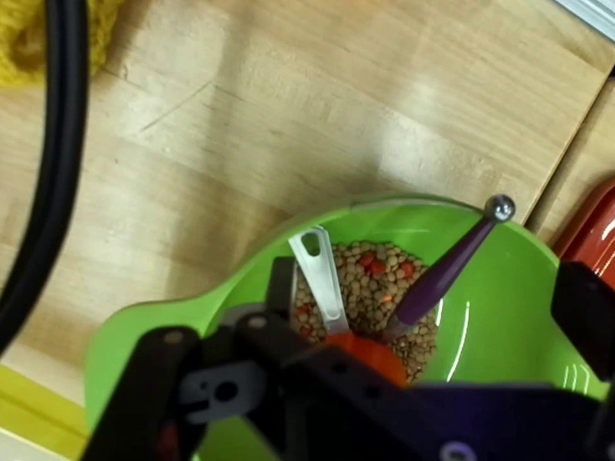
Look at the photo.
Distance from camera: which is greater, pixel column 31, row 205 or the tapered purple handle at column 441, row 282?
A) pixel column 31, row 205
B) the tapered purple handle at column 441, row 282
A
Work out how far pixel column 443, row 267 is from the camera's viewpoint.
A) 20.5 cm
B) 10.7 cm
A
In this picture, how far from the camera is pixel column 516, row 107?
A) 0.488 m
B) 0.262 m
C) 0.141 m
B
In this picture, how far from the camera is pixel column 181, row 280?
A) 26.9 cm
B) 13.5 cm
A
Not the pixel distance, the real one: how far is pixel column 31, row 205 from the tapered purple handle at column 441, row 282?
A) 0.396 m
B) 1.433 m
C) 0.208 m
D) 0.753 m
C
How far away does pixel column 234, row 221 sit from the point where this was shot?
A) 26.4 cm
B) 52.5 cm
A
